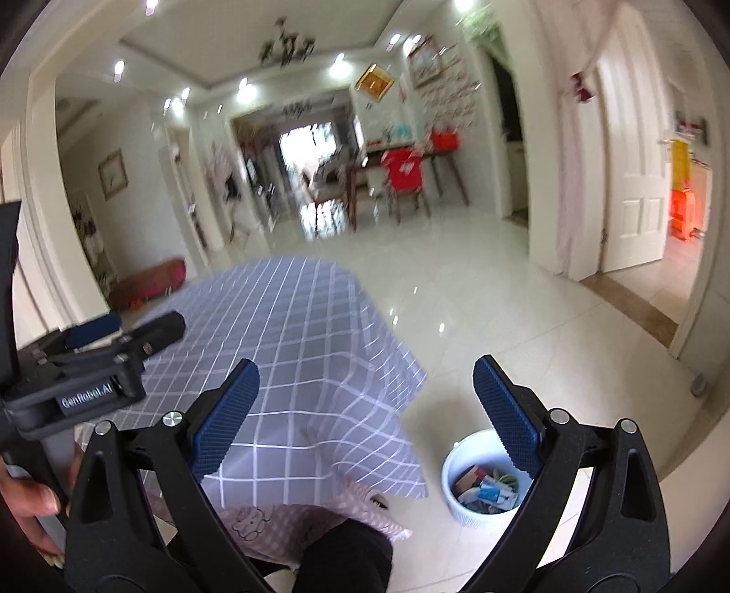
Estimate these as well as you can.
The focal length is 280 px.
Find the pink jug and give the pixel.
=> Pink jug not visible.
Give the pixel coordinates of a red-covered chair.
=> (404, 171)
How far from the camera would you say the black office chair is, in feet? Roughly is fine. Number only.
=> Black office chair not found.
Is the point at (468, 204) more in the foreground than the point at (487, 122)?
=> Nope.
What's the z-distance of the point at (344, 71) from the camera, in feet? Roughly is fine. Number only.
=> 12
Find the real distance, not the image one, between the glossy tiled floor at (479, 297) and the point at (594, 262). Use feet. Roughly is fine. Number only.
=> 3
